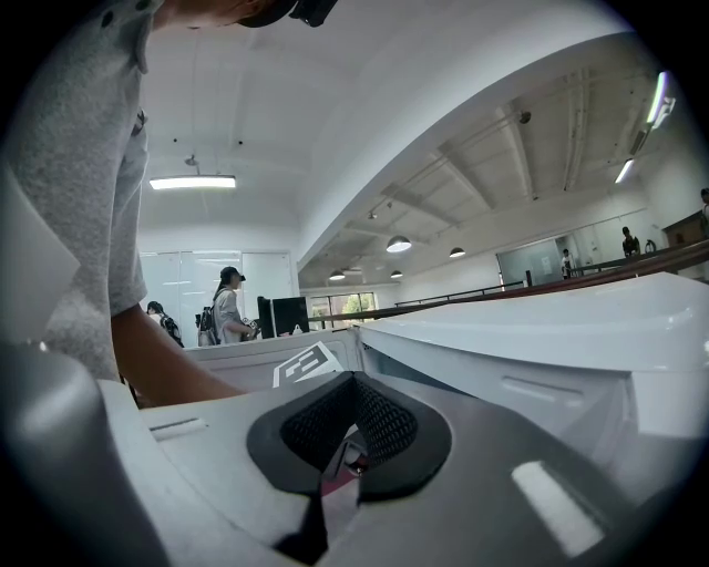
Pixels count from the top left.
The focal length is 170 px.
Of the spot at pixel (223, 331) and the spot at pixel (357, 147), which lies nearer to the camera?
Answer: spot at pixel (223, 331)
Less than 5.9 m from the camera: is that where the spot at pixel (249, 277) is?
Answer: Yes.
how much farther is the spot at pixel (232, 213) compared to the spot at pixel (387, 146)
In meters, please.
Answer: 1.53
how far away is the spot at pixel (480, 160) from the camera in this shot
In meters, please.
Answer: 2.33
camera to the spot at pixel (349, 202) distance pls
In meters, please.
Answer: 1.75
